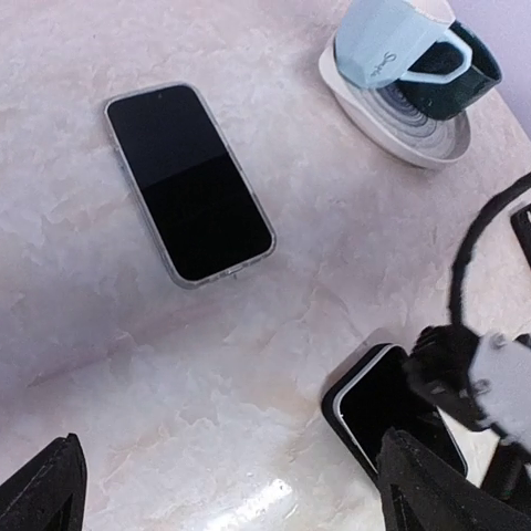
<question>If the camera were rotated 180 degrees about its viewing axis, would the light blue mug at column 385, row 39 appear to the right of the gripper?</question>
<answer>No</answer>
<question>Which of the light blue mug at column 385, row 39 or the dark-screened phone could be slid right, as the camera sees it, without getting any closer to the other?</question>
<answer>The light blue mug</answer>
<question>From the camera's angle, does the dark-screened phone head right if it's pushed away from the dark mug at column 453, row 86?</question>
<answer>No</answer>
<question>As the wrist camera sees it, which direction, right or left, brings the gripper toward contact with the dark mug at column 453, row 86?</question>
<answer>Right</answer>
